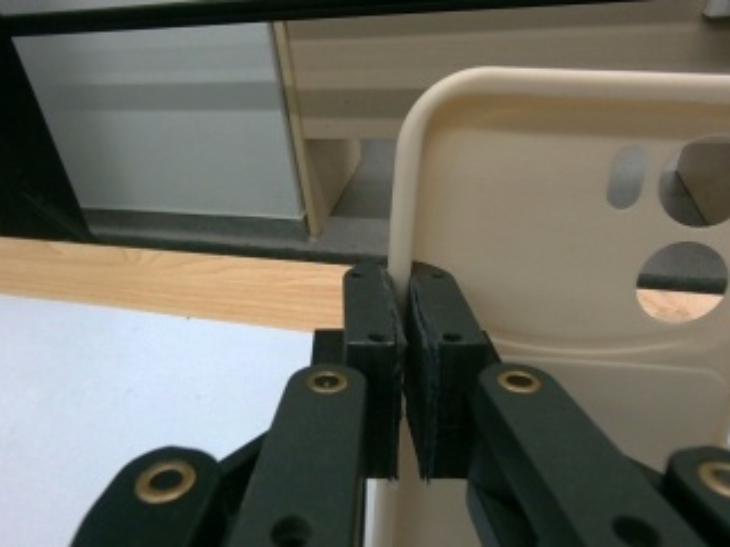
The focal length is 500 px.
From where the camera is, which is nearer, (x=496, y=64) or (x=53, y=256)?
(x=53, y=256)

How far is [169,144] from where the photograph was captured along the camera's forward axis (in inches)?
57.66

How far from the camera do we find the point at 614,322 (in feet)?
0.370

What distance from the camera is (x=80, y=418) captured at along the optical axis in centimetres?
25.3

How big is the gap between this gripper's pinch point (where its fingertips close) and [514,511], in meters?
0.056

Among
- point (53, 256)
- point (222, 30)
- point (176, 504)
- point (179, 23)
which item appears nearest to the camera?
point (176, 504)

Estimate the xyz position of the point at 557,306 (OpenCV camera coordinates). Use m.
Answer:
(0.043, 0.007, 0.111)

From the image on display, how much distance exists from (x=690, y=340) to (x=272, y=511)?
0.109 meters

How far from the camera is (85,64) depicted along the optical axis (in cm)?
136.4

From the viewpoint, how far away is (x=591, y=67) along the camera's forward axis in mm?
1101

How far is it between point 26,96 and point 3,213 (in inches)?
12.67

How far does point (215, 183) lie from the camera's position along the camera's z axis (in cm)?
151.2

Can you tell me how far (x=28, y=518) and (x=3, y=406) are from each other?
0.265ft

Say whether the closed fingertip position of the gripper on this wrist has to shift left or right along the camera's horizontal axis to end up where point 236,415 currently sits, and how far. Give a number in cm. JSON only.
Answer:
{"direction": "left", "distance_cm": 7.1}

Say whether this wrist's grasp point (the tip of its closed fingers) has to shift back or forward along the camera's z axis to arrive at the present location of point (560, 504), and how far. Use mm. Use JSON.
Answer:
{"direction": "back", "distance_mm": 64}

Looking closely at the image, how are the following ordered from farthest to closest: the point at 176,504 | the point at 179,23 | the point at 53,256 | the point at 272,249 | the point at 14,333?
the point at 272,249, the point at 179,23, the point at 53,256, the point at 14,333, the point at 176,504

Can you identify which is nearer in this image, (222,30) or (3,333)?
(3,333)

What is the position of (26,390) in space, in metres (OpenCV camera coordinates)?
(-0.190, 0.066, 0.271)

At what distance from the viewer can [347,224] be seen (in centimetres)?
161.2

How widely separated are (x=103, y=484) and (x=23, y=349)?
130 mm

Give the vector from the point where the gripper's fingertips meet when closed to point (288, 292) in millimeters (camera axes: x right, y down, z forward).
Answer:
(-61, 8, 245)

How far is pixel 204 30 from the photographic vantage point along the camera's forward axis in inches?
48.38

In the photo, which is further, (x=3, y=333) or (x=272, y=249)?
(x=272, y=249)

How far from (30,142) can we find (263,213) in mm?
637

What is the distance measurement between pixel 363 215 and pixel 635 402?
5.081 ft

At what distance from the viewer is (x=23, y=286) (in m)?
0.391

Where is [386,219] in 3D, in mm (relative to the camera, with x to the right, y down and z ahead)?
(70, -175, 1621)
